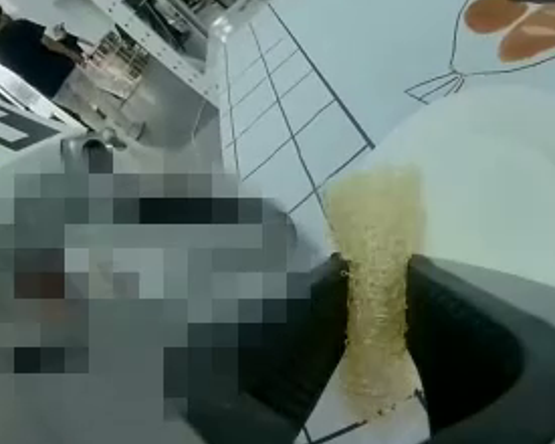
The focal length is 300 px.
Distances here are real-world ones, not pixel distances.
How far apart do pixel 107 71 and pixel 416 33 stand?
488.2 centimetres

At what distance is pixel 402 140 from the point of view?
0.168 metres

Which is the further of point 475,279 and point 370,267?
point 370,267

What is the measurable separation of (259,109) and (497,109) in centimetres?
25.7

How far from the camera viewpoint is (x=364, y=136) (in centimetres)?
20.4

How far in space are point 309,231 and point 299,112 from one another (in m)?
0.123

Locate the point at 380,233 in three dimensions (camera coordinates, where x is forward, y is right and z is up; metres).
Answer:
(0.104, 0.035, -0.005)

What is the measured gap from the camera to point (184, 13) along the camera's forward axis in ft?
3.859

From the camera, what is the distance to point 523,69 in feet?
0.406

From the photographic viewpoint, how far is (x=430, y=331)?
0.304 feet

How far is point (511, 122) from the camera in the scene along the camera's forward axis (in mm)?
120

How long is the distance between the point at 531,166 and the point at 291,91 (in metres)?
0.245

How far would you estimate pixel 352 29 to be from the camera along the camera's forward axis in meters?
0.268

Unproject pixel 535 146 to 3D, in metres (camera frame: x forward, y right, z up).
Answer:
(0.110, 0.123, 0.028)

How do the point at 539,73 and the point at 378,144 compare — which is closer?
the point at 539,73

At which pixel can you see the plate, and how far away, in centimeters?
(533, 192), 11.0 centimeters

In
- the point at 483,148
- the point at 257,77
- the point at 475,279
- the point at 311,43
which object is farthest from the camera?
the point at 257,77

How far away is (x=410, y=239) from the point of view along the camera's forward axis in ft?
0.332
